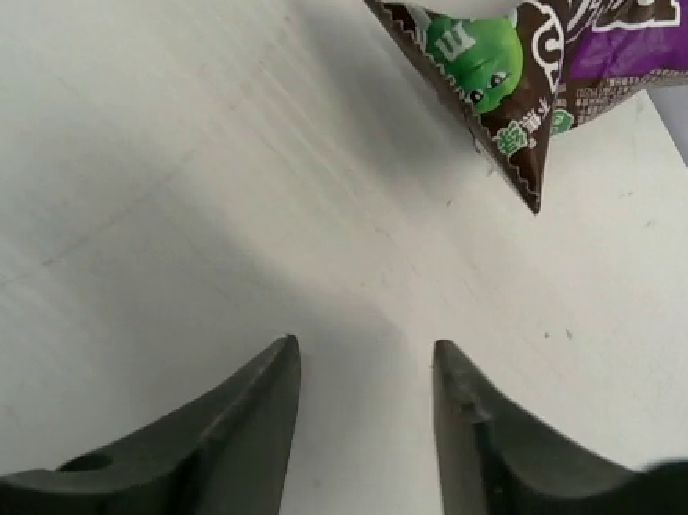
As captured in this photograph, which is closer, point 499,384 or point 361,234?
point 361,234

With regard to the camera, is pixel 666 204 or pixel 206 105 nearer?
pixel 206 105

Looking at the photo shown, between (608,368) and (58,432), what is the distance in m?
0.167

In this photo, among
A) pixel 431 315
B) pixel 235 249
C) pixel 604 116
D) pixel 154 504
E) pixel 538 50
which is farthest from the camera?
pixel 604 116

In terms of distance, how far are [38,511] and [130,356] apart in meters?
0.096

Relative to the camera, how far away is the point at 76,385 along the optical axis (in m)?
0.133

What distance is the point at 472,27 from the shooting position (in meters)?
0.124

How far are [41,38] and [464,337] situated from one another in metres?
0.126

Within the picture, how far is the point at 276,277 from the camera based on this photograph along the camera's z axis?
0.495 feet

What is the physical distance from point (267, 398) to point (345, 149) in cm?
7.3

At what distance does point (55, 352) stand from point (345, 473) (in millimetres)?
78

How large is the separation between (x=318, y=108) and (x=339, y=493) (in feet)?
0.328

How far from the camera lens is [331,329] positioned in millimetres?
158

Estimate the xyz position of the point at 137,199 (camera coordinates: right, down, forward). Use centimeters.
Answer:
(-4.4, -1.2, 13.7)

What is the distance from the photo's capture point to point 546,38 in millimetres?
126

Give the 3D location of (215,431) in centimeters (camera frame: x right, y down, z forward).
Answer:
(-1.8, 2.5, 8.9)

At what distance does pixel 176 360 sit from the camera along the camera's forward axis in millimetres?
142

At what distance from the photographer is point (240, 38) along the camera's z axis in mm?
144

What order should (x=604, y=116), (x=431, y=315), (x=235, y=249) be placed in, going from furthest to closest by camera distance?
(x=604, y=116) > (x=431, y=315) > (x=235, y=249)

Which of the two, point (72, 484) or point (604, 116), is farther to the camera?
point (604, 116)

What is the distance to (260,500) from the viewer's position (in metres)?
0.103

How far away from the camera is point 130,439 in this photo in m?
0.088

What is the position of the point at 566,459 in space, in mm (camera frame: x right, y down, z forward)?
(29, 26, 75)
